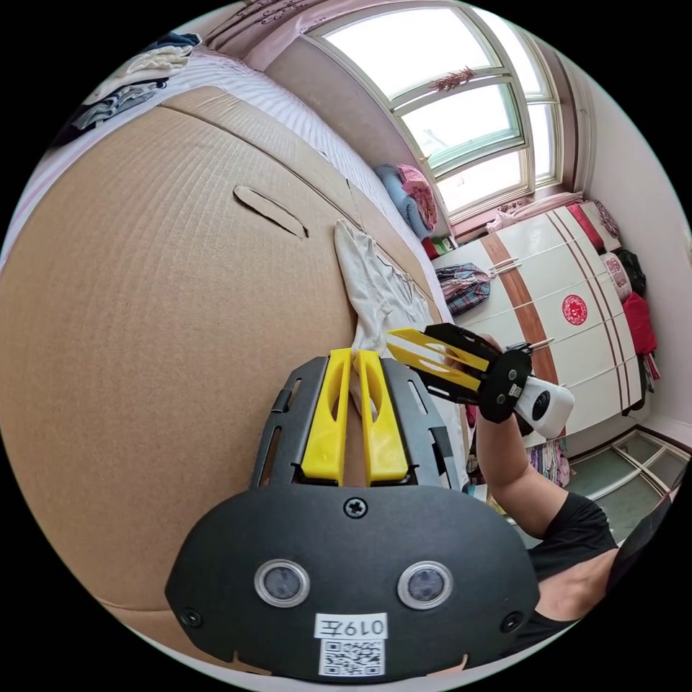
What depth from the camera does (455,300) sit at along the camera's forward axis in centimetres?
239.3

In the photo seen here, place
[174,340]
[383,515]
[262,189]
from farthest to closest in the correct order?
[262,189] → [174,340] → [383,515]

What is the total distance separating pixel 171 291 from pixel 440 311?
1.56 meters

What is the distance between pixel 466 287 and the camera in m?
2.29

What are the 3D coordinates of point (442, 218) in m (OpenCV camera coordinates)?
(1.342, -1.905, 2.375)

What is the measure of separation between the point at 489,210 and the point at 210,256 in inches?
158.64

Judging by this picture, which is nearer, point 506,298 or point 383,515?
point 383,515

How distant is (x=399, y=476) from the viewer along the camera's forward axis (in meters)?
0.06

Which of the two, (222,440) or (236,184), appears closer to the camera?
(222,440)

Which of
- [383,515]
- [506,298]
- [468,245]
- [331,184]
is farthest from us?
[468,245]

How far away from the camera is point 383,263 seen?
1.781 ft

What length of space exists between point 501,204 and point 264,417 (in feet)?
13.83

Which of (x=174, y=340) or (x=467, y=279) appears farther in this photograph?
(x=467, y=279)

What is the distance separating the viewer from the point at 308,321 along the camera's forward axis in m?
0.24

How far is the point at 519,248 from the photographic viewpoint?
2.02m

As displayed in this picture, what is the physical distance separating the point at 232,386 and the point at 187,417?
42mm

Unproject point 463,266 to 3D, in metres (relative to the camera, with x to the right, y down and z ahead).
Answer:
(1.568, -1.152, 2.376)

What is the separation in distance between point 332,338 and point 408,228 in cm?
189.2

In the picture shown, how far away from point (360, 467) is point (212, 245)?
292 millimetres

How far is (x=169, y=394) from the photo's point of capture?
0.10m

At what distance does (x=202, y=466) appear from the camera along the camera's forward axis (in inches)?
3.96

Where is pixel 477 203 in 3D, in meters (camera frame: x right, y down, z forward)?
(2.182, -2.492, 2.487)

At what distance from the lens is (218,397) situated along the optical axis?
0.13 m
